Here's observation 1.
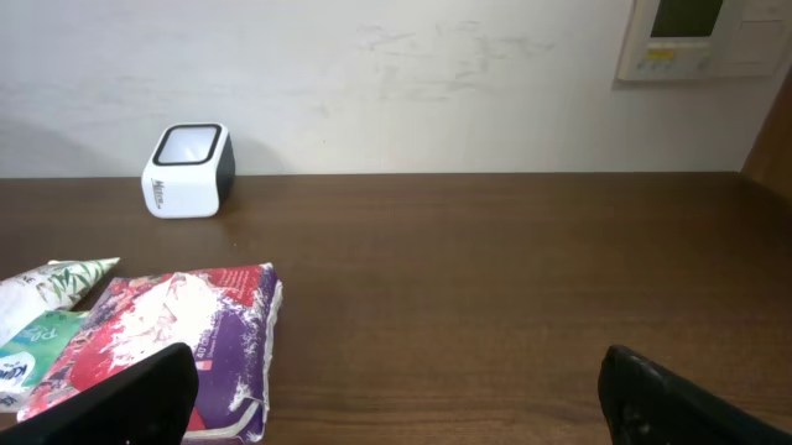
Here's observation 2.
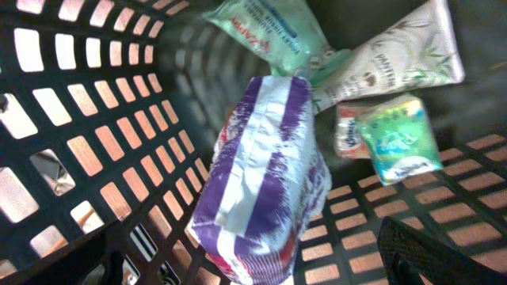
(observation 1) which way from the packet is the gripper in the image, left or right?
right

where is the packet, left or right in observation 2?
right

